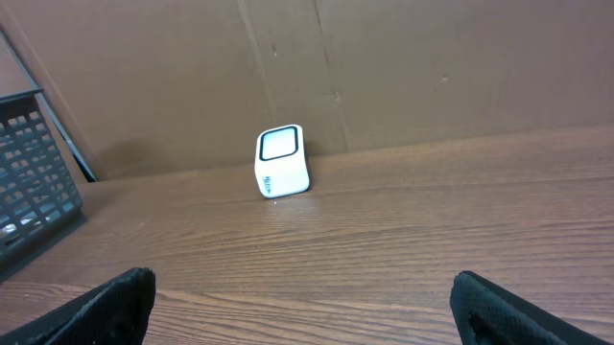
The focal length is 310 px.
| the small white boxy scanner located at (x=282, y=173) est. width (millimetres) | 89 |
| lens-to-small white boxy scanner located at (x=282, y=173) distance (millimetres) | 532 |
